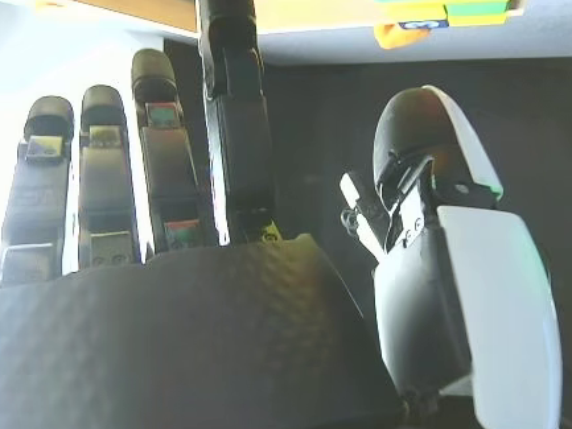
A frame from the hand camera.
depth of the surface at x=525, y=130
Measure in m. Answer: 0.783
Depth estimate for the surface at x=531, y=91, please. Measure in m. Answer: 0.764
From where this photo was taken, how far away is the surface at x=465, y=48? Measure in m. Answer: 0.567
